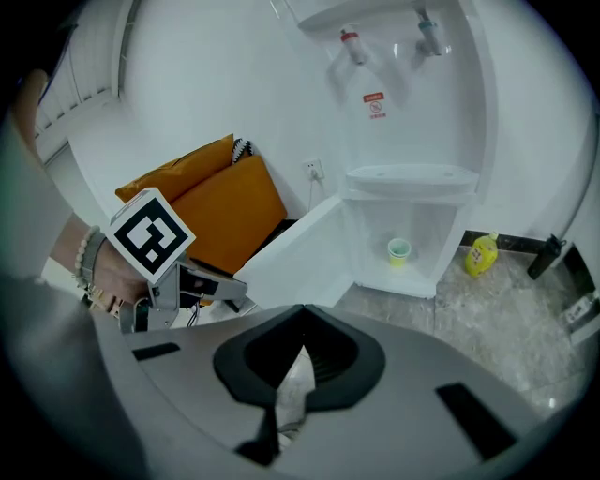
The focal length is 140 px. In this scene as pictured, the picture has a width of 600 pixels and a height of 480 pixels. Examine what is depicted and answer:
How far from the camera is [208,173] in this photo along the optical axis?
48.8 centimetres

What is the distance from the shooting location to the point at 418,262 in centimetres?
42.4

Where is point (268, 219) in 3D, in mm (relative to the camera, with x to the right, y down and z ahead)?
(-186, -93, 750)

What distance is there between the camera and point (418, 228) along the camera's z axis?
0.415 meters

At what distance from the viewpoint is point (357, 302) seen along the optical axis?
1.600ft

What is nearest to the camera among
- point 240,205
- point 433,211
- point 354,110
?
point 354,110

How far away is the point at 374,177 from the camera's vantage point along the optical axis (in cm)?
21.4

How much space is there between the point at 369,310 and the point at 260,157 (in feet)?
2.776

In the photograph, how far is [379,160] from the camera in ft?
0.752

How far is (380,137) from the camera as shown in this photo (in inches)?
7.88

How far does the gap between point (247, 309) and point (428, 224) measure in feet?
2.630

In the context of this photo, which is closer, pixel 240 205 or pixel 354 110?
pixel 354 110

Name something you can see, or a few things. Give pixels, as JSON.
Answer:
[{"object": "yellow bottle", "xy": [483, 252]}]

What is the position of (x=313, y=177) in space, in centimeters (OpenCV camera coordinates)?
(4.8, -26.7, 60.6)

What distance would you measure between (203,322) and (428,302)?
1.057 metres

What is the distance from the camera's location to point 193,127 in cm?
65.9

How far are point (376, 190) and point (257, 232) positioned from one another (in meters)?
0.590

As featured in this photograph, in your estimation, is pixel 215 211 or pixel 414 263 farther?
pixel 215 211
